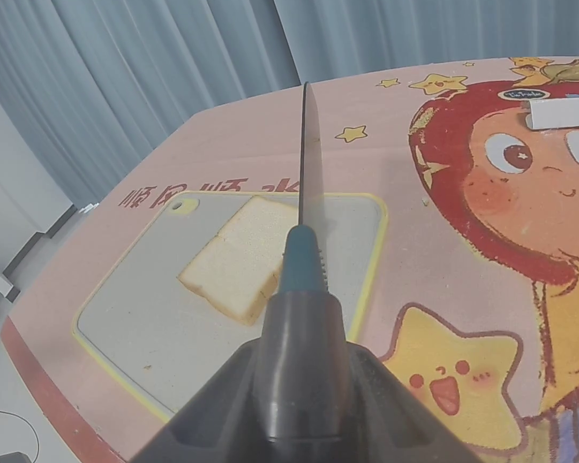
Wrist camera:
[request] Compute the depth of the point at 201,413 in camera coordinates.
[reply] 0.058 m
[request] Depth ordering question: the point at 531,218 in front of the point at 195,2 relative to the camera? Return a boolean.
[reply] true
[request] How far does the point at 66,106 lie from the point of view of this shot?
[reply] 1.518 m
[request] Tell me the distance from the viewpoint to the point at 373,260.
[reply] 0.173 m
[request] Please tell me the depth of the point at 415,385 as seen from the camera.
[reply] 0.118 m
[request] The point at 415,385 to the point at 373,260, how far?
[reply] 0.079 m
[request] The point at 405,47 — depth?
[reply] 0.754 m
